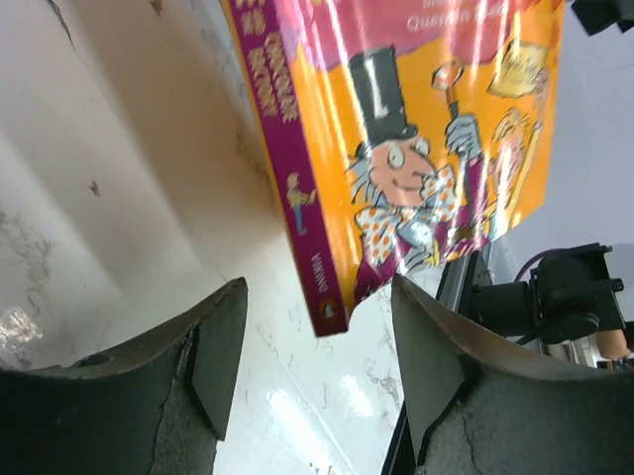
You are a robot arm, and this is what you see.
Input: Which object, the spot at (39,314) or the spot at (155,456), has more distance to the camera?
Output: spot at (39,314)
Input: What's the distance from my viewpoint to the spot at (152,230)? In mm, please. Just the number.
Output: 160
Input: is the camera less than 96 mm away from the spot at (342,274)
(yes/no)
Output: no
